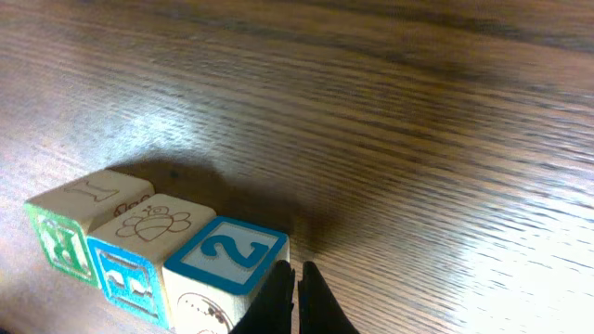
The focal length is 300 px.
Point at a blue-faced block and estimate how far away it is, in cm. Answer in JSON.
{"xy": [133, 244], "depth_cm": 9.2}
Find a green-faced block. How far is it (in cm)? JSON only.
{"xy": [79, 205], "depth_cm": 10.5}
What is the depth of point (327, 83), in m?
0.078
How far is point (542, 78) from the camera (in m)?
0.060
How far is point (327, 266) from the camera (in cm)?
10.0
